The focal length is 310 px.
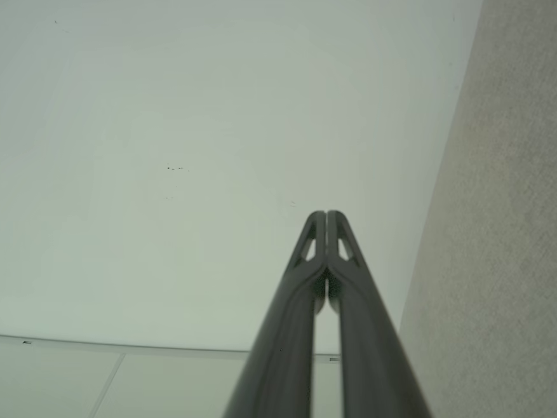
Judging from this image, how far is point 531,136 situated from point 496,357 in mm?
174

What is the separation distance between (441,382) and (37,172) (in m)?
0.842

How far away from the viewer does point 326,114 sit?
56.7 centimetres

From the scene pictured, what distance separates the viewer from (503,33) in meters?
0.219

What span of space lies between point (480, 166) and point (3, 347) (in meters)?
1.227

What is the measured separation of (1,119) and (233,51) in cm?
48.5

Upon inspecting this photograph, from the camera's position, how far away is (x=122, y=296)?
3.090 ft

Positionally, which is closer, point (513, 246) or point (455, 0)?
point (513, 246)

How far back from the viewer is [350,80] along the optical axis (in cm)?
52.4

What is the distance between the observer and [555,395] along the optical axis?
6.34 inches

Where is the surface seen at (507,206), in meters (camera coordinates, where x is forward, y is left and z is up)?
(0.211, -0.173, 0.002)

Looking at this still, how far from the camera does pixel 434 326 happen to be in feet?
1.236

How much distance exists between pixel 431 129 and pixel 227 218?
1.568ft

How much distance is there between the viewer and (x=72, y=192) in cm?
74.0

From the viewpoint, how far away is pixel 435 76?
492 mm

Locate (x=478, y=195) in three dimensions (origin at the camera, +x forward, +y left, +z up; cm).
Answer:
(26.1, -18.3, 1.2)

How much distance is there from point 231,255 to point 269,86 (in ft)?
1.386

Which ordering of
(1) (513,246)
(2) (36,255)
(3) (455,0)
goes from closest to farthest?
(1) (513,246), (3) (455,0), (2) (36,255)

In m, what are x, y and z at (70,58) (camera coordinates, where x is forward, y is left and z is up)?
(0.570, 0.356, 0.259)

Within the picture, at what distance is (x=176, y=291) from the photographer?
897 millimetres

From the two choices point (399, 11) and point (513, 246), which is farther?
point (399, 11)

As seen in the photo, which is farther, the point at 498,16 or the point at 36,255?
the point at 36,255

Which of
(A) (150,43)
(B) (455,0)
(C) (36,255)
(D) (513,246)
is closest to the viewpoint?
(D) (513,246)
